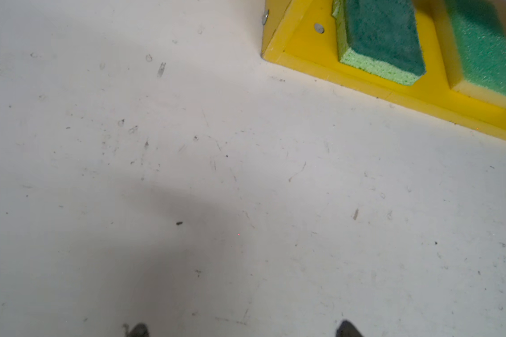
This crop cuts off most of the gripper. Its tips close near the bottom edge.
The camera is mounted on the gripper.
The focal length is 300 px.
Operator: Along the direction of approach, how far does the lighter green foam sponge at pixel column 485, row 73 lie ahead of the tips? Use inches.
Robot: Roughly 7.9 in
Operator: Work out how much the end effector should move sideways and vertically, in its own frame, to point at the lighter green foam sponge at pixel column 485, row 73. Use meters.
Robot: 0.211 m to the right; 0.037 m up
